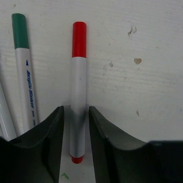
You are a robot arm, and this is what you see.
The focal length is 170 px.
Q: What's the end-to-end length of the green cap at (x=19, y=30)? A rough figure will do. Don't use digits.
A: Three centimetres
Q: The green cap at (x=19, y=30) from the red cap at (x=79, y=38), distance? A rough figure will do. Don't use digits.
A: Five centimetres
